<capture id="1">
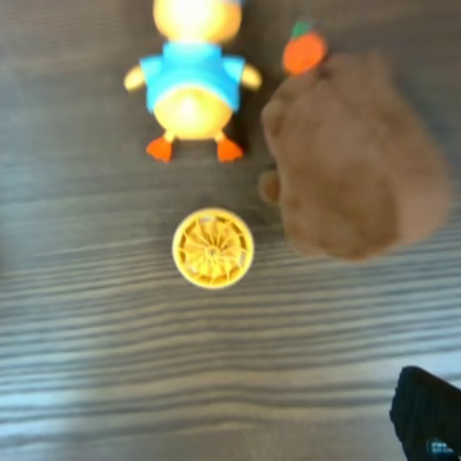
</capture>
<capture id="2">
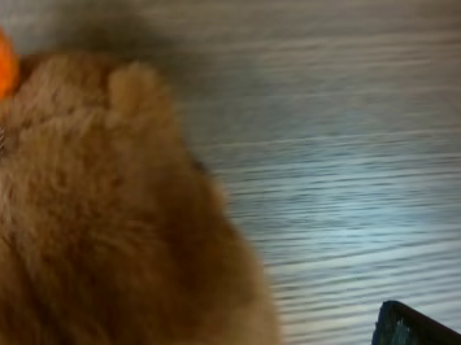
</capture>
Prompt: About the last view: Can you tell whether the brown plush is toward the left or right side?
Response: Left.

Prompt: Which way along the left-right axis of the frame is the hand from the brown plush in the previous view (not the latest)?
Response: Left.

